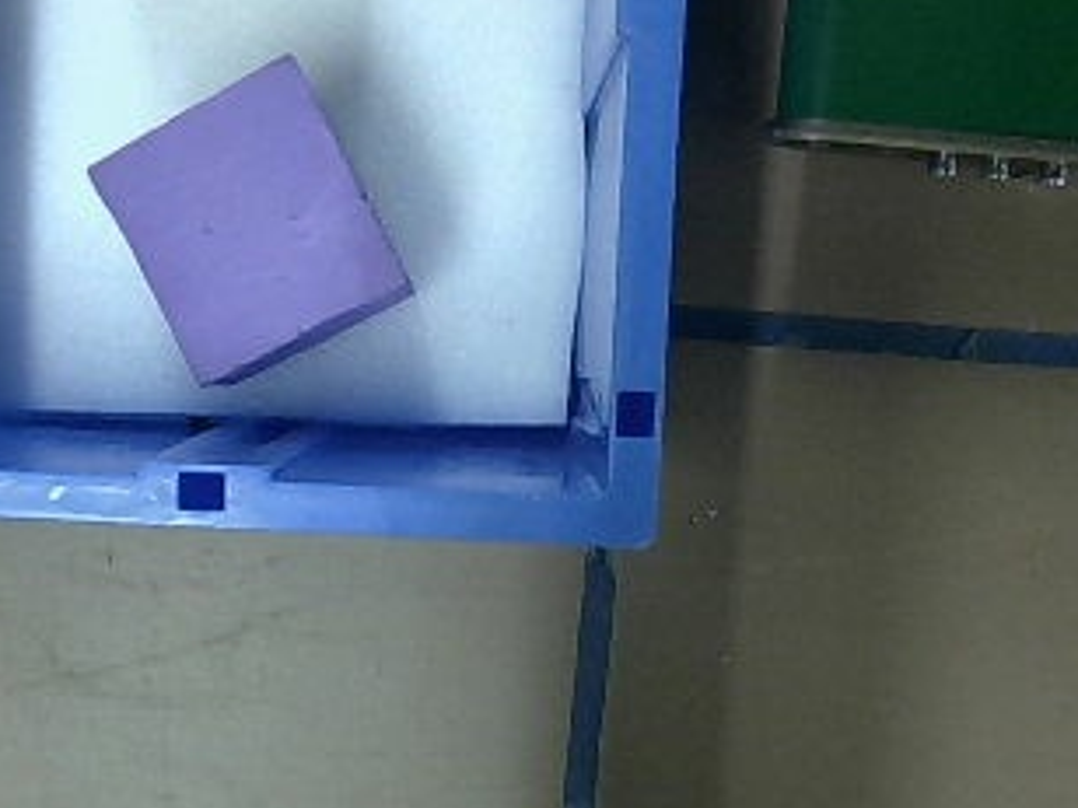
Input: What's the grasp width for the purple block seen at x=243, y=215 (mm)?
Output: Close to 57 mm.
